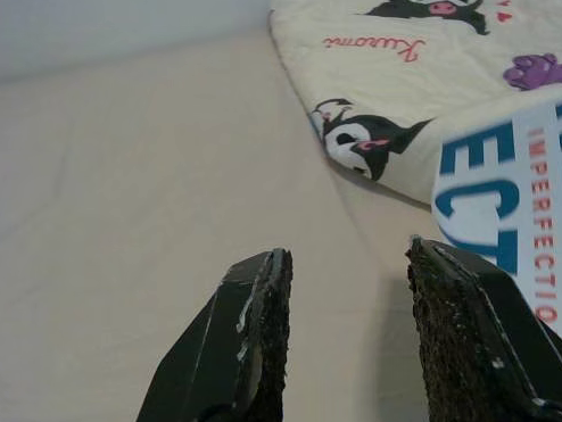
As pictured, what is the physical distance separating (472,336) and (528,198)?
6.78 inches

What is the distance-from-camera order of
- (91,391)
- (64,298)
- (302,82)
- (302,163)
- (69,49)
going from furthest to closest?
(69,49)
(302,82)
(302,163)
(64,298)
(91,391)

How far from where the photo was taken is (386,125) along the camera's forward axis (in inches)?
20.25

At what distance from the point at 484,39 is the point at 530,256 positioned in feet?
1.834

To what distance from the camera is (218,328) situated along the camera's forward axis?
0.072 meters

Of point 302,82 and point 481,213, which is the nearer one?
point 481,213

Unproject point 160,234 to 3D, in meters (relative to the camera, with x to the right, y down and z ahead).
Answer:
(-0.129, 0.027, 0.498)

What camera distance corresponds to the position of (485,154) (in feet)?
0.814

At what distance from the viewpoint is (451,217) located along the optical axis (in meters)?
0.236

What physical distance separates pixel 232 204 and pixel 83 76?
49.6cm

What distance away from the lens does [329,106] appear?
576mm

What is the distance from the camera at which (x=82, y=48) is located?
33.63 inches

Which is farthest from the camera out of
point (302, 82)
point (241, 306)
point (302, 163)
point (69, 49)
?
point (69, 49)

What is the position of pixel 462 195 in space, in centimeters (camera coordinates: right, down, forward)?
(9.7, -0.8, 24.2)

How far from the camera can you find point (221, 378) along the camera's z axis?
0.063 m

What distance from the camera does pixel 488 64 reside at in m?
0.605

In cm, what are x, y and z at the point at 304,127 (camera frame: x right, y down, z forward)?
(3.0, -10.9, 61.1)

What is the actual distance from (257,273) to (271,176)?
0.462m

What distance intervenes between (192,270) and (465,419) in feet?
1.323

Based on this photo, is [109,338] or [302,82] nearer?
[109,338]

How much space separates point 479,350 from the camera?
6.5cm

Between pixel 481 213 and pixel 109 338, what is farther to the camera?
pixel 109 338
